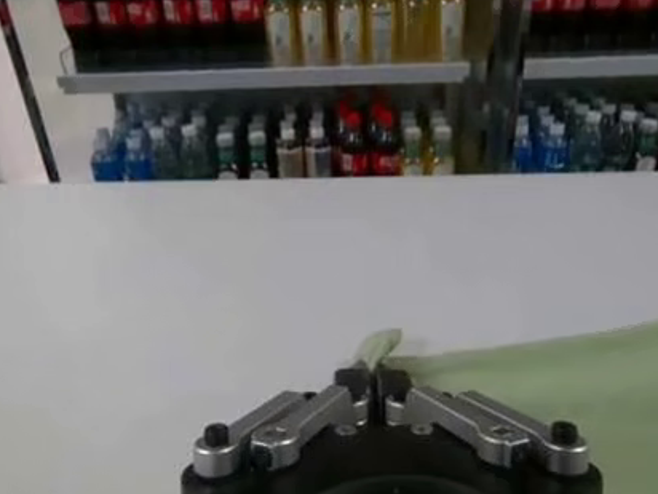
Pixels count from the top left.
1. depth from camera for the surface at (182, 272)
Around 0.304 metres.
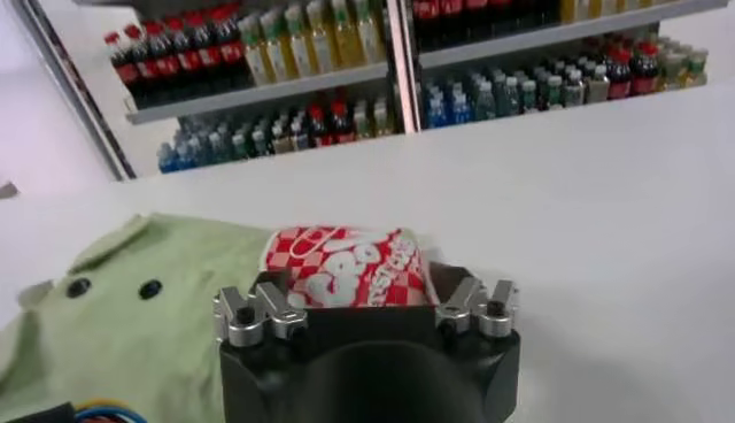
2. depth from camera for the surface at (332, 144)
Around 1.311 metres.
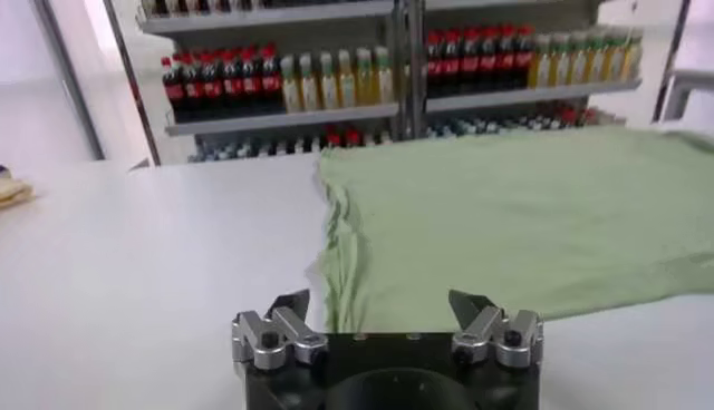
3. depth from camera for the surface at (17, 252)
Around 0.411 metres.
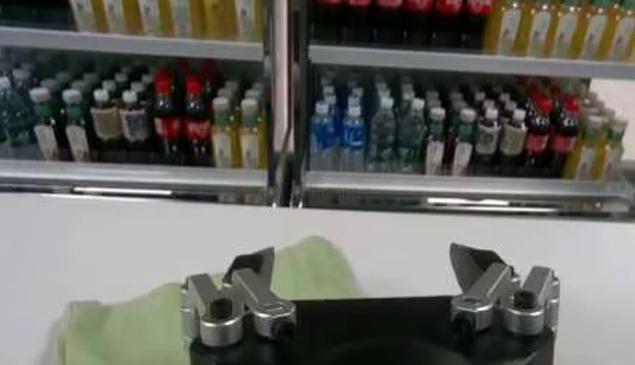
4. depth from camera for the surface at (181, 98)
Around 1.220 metres.
